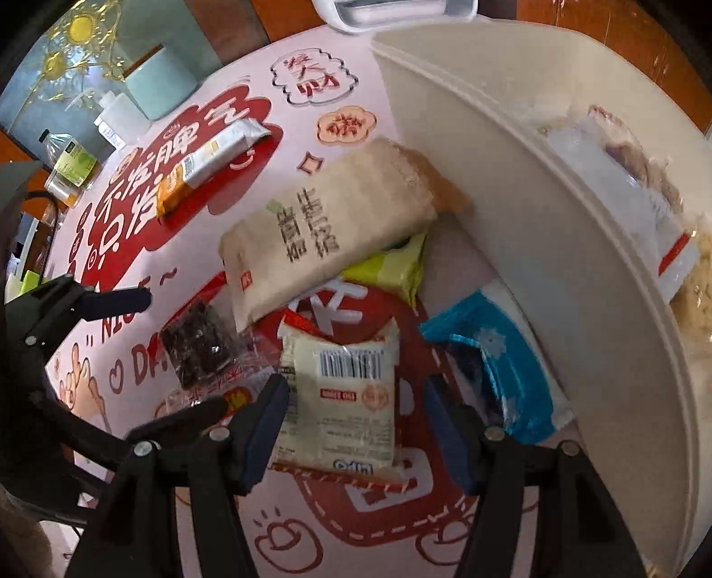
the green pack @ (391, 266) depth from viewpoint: 126 mm
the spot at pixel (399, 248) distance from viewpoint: 127 mm
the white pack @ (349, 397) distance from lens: 107 mm
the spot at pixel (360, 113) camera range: 200 mm
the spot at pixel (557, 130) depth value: 158 mm
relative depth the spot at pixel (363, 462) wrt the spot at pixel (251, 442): 31 mm
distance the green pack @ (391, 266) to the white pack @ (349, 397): 61 mm
